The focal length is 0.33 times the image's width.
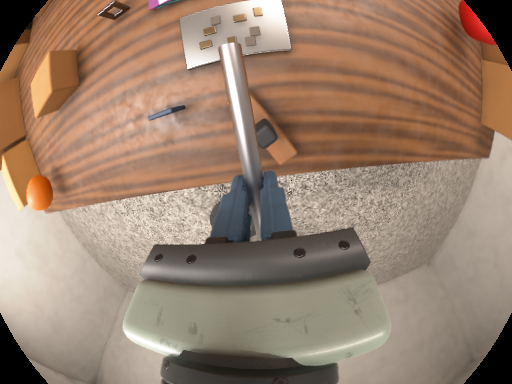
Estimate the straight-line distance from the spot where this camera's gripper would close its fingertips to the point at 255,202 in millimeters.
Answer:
17

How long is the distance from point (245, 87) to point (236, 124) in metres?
0.03

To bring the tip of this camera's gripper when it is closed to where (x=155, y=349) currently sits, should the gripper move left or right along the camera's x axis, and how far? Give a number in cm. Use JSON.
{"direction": "left", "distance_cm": 3.3}

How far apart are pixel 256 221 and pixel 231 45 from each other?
144 mm

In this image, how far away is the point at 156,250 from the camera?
0.225 ft

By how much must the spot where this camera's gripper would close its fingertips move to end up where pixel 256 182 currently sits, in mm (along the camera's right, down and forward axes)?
(0, -3, -20)

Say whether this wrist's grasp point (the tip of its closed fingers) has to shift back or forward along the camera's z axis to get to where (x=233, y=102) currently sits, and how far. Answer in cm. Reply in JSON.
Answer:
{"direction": "back", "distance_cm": 5.2}

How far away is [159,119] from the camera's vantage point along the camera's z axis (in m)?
0.34

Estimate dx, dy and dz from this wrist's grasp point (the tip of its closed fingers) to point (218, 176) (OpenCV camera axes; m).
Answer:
(-0.094, -0.034, 0.264)

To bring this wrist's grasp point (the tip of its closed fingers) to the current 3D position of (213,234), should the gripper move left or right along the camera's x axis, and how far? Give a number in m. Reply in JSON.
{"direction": "left", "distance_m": 0.023}

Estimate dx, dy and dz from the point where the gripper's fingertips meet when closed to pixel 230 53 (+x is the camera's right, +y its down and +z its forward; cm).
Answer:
(-1.7, -8.3, -7.1)

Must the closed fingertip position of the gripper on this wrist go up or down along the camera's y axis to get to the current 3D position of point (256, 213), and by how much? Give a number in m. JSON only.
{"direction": "down", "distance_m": 0.024}

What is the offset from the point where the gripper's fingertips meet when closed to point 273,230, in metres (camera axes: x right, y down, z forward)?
(0.008, 0.024, -0.070)

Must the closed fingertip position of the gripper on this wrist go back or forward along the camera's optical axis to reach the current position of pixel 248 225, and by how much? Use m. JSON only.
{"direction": "back", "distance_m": 0.029}

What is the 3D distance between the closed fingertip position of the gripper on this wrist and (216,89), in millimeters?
273

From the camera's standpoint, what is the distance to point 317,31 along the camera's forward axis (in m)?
0.23

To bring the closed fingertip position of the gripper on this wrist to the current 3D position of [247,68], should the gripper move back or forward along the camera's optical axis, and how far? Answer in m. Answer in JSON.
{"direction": "forward", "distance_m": 0.129}

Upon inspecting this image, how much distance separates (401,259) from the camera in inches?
82.55

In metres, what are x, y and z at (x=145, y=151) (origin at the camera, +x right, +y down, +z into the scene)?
(-0.294, -0.108, 0.378)
